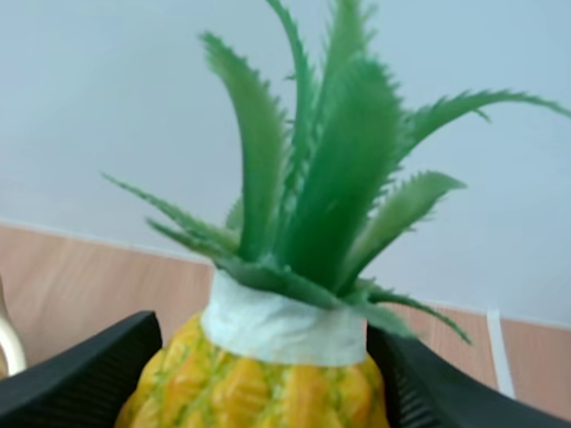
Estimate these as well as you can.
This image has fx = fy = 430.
- Tell me which of the point at (166, 257) and the yellow lattice-patterned pineapple @ (265, 399) sits nearer to the lens.
(A) the point at (166, 257)
(B) the yellow lattice-patterned pineapple @ (265, 399)
- (B)
- Can you tell how far the point at (185, 286) is from the camera?
(A) 40.1 cm
(B) 60.1 cm
(C) 90.1 cm
(D) 135.2 cm
- (A)
- Of the point at (482, 23) and the point at (557, 242), which is a longer way from the camera?
(A) the point at (482, 23)
(B) the point at (557, 242)
- (B)
- Along the viewing direction, how far away is the point at (190, 83)?
(A) 28.0 cm
(B) 42.2 cm
(C) 63.8 cm
(D) 18.5 cm
- (A)
- From where this photo was taken, how far away is the point at (523, 148)?
(A) 12.4 cm
(B) 26.2 cm
(C) 2.8 cm
(D) 5.9 cm
- (B)
- How far into the scene is the point at (201, 265), counting from the camera?
(A) 84.9 cm
(B) 41.9 cm
- (B)
- How far is it from the yellow lattice-patterned pineapple @ (265, 399) over to the point at (166, 257)?
(A) 9.9 cm
(B) 69.8 cm
(C) 36.3 cm
(D) 18.9 cm
- (C)
- what is distance between the point at (557, 242) and the point at (185, 286)
(A) 31.4 cm
(B) 17.4 cm
- (A)
